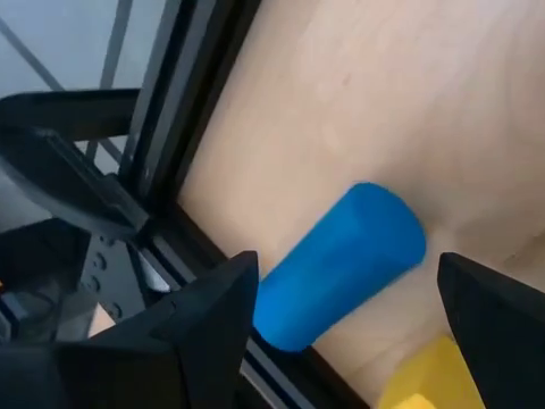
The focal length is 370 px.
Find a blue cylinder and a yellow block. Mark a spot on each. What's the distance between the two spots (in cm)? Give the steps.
Blue cylinder: at (362, 245), depth ≈ 9.8 cm
Yellow block: at (430, 384), depth ≈ 10.4 cm
Difference in the image plane ≈ 4.5 cm
Depth difference = 10.4 - 9.8 = 0.6 cm
Total distance = √(difference in the image plane² + depth difference²) = √(4.5² + 0.6²) = 4.5 cm
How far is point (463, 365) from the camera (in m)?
0.112
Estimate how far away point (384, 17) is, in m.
0.102
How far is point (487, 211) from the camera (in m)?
0.104
